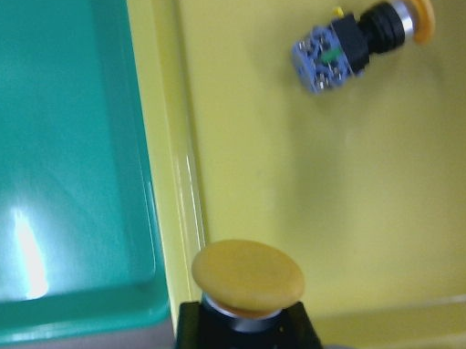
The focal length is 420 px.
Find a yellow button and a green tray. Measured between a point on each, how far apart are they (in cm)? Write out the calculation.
Yellow button: at (247, 276), depth ~ 14.8 cm
Green tray: at (38, 240), depth ~ 28.2 cm
Difference in the image plane ~ 12.7 cm
Depth difference = 28.2 - 14.8 = 13.4 cm
Straight-line distance = sqrt(difference in the image plane**2 + depth difference**2) = sqrt(12.7**2 + 13.4**2) = 18.5 cm
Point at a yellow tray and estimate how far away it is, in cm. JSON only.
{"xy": [368, 178], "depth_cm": 28.0}
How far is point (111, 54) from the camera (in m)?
0.271
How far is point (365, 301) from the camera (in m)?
0.289
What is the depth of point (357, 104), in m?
0.275
